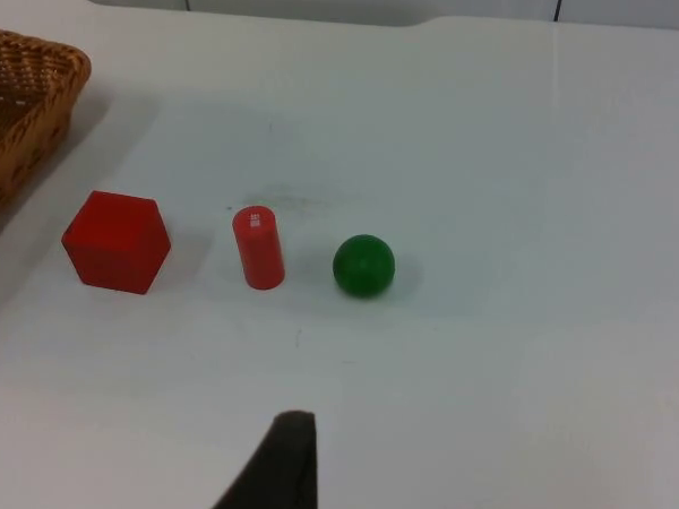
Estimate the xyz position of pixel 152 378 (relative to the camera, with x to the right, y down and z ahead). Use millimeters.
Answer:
(-122, 81, 452)

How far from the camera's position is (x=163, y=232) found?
1.676 feet

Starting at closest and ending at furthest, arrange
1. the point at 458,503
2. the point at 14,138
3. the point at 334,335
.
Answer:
the point at 458,503
the point at 334,335
the point at 14,138

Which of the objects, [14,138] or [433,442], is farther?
[14,138]

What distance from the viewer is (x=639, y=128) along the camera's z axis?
611 mm

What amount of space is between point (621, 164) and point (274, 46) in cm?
35.4

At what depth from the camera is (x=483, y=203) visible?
55.3 cm

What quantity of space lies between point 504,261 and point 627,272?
0.088 meters

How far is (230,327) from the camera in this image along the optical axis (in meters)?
0.477

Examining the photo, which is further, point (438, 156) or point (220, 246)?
point (438, 156)

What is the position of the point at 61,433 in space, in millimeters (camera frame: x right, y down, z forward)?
(-170, 110, 427)

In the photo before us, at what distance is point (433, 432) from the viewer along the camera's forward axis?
0.421 meters

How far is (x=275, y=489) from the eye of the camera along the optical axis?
0.087 meters

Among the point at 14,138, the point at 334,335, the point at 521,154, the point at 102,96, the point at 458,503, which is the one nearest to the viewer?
the point at 458,503

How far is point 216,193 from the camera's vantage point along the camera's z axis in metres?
0.566

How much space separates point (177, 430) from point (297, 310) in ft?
0.377

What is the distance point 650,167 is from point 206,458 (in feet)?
1.384

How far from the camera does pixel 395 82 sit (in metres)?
0.664

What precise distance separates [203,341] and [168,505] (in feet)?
0.371

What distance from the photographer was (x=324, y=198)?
56.0 cm

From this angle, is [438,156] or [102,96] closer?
[438,156]

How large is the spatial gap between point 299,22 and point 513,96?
244 mm

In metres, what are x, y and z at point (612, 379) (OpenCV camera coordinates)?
(0.176, 0.081, 0.443)
